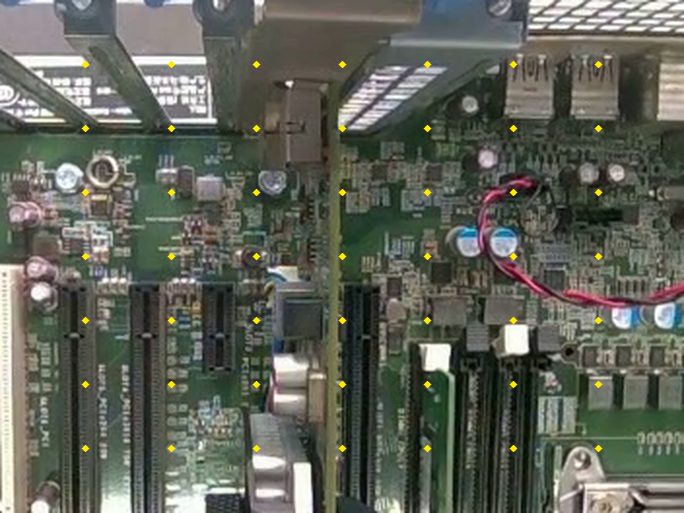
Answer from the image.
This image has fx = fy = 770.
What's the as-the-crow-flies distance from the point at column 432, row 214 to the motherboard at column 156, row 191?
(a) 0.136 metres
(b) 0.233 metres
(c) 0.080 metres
c
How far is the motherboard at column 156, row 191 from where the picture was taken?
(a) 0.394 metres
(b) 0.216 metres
b
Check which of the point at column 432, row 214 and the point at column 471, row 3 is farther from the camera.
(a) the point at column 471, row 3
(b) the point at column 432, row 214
b
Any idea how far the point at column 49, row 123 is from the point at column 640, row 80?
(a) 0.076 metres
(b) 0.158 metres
b
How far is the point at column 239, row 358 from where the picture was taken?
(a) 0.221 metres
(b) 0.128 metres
a
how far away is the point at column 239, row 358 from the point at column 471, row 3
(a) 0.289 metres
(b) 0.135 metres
b
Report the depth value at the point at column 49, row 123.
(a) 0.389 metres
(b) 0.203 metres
b
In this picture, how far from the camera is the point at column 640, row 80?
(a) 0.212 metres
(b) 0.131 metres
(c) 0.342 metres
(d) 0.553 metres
a
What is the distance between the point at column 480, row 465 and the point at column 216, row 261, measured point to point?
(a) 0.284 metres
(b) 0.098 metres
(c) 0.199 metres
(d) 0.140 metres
b
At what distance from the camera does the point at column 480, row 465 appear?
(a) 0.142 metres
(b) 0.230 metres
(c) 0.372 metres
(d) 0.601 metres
b
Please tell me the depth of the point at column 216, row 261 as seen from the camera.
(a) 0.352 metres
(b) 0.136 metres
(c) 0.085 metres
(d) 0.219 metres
d
